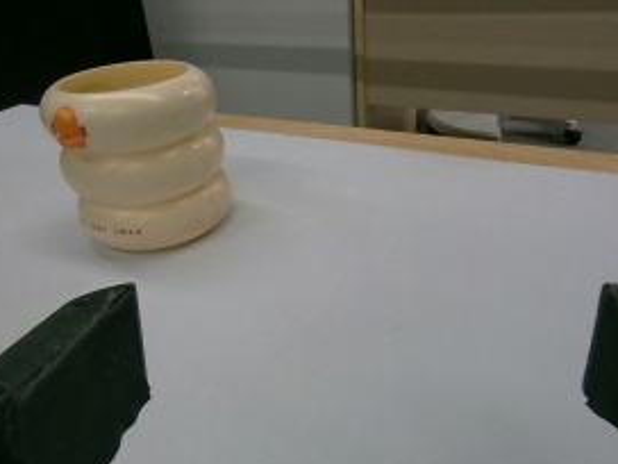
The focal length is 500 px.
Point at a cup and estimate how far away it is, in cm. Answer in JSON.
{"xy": [128, 110], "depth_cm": 26.4}
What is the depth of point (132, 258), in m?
0.313
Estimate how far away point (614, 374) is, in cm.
8.7
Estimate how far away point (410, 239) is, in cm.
30.8
